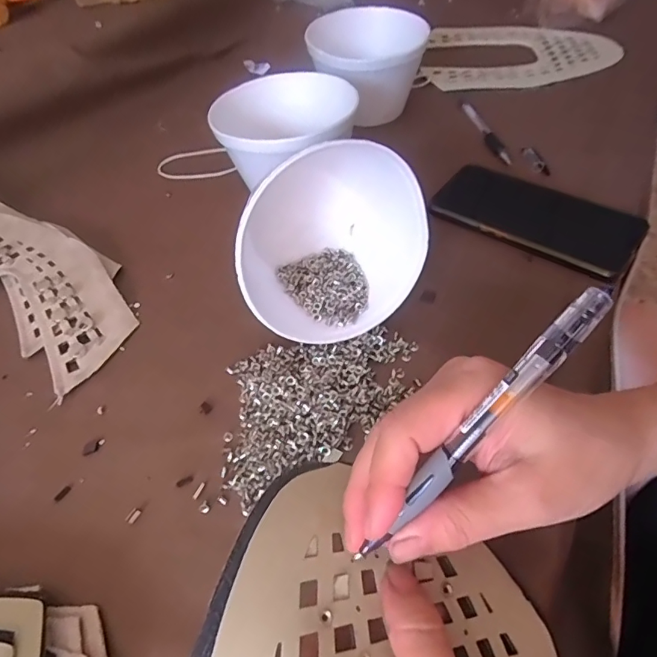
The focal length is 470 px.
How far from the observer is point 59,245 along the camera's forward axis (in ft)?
1.345

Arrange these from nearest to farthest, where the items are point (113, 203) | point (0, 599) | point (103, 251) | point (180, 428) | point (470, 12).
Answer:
point (0, 599) < point (180, 428) < point (103, 251) < point (113, 203) < point (470, 12)

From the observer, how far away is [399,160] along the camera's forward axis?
290 millimetres

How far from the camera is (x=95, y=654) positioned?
8.76 inches

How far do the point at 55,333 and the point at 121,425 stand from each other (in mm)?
102

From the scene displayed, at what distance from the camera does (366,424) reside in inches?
11.66

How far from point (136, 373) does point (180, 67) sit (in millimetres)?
481

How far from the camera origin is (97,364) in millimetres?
342

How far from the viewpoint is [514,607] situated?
219mm

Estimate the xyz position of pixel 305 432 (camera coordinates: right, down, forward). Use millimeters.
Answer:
(-14, 64, 292)

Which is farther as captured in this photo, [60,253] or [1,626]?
[60,253]

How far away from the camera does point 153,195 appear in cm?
47.7

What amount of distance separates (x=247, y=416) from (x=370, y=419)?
8.0 cm

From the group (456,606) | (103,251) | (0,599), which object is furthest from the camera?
(103,251)

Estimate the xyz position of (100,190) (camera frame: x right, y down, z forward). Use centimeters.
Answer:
(-23.4, -14.1, 48.2)

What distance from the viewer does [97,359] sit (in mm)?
344

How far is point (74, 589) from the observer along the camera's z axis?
0.247m

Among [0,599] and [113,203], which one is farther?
[113,203]

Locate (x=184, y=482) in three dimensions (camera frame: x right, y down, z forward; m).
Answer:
(-0.087, 0.093, 0.283)

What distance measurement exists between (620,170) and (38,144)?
625mm

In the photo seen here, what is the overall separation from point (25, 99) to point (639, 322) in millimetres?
1280

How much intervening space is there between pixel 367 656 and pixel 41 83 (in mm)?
615

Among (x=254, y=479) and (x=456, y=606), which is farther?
(x=254, y=479)
